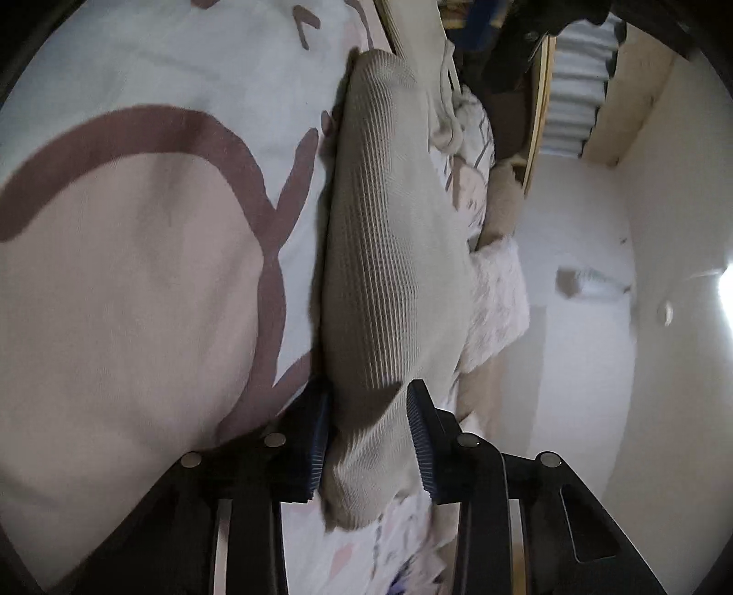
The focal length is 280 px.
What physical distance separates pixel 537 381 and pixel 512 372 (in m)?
0.143

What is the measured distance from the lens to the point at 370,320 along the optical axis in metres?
0.115

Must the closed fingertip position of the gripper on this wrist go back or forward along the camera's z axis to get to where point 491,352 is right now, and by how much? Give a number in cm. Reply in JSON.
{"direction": "forward", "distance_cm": 74.4}

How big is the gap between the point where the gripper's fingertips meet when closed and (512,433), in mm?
1393

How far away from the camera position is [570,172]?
1117 millimetres

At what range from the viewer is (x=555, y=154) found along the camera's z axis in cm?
114.5

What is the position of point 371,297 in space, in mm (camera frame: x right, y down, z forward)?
(1, -7, 114)

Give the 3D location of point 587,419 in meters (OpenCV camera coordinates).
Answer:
(1.112, 0.539, 1.051)

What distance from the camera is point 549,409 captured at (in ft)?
3.730

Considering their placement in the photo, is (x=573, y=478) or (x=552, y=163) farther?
(x=552, y=163)

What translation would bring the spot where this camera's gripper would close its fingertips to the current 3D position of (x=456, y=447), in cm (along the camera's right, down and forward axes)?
(2.5, 0.3, -5.5)

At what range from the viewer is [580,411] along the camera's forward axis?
3.514ft

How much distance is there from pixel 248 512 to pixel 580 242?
158.1 centimetres

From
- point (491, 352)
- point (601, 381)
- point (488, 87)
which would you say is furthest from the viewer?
point (601, 381)

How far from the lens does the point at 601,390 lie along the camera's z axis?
1033mm

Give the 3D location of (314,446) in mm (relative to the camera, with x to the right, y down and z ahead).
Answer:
(-17, 41, 80)

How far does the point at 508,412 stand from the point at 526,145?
47.07 inches

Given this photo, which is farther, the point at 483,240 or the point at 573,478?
the point at 483,240

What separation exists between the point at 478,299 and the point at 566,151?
46.90 inches

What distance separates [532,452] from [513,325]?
0.796 m

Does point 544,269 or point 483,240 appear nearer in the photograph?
point 483,240

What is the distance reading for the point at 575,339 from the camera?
1112 mm

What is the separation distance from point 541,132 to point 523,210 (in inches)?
22.79

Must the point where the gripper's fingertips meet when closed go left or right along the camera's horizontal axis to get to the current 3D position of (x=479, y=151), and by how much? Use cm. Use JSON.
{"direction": "right", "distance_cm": 30.7}

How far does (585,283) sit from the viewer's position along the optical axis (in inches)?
39.58

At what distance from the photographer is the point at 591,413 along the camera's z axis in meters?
1.045

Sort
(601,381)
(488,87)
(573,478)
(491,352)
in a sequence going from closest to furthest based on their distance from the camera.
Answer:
(573,478) → (488,87) → (491,352) → (601,381)
